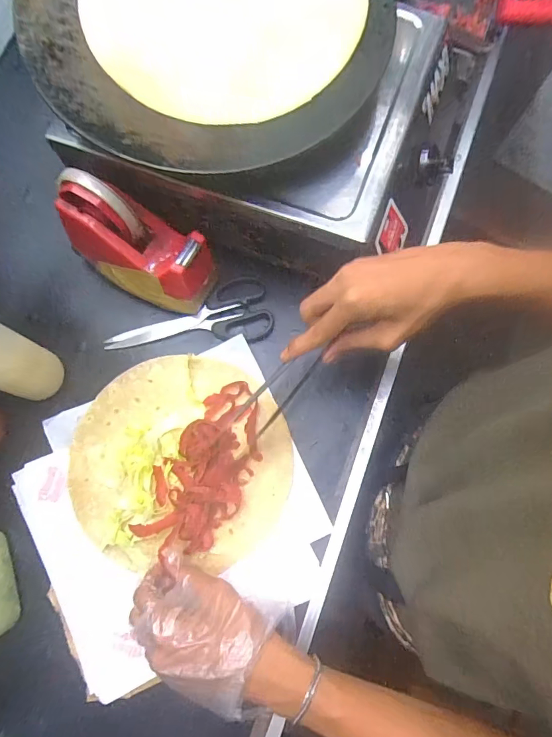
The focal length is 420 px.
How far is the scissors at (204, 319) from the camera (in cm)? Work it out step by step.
Opposite edges: (105, 340), (272, 331)
Physical size across the view ≈ 19.9 cm
Apparent size = sqrt((272 - 105)^2 + (340 - 331)^2) = 167 px
Distance from the camera = focal length * physical size / apparent size = 420 * 19.9 / 167 = 50.0 cm
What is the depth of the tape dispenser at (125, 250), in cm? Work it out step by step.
Opposite edges: (54, 202), (211, 288)
Physical size across the view ≈ 19.7 cm
Apparent size = sqrt((211 - 54)^2 + (288 - 202)^2) = 179 px
Distance from the camera = focal length * physical size / apparent size = 420 * 19.7 / 179 = 46.2 cm
